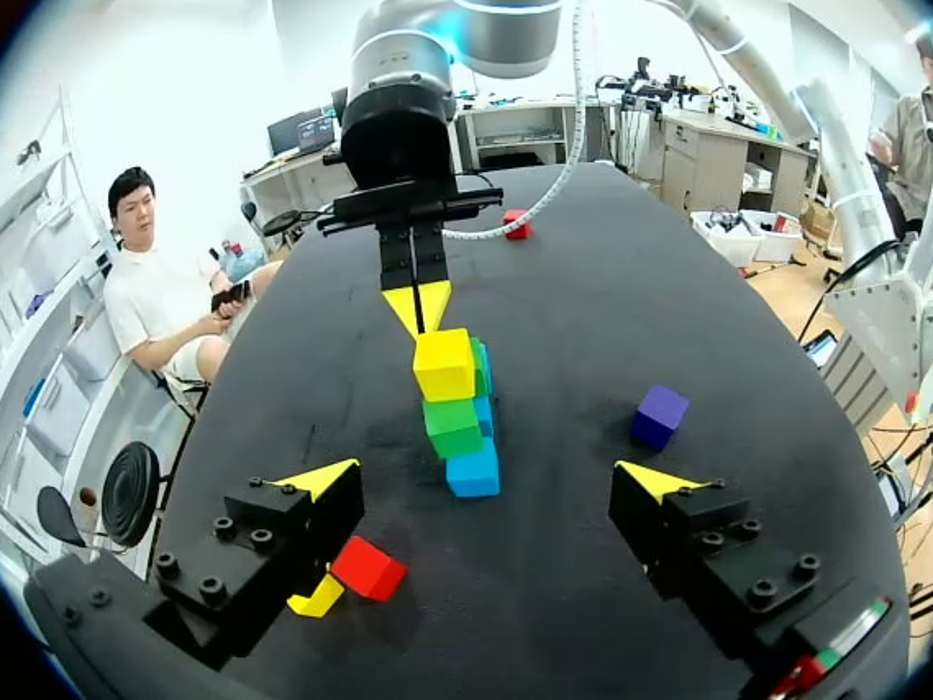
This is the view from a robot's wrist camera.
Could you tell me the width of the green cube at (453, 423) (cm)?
3.0 cm
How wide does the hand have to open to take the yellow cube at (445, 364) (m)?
0.033 m
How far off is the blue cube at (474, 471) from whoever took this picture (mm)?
202 mm
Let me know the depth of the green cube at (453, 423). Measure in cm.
19.4 cm
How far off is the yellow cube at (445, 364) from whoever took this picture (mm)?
188 mm
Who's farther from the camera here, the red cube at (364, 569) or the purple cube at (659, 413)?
the purple cube
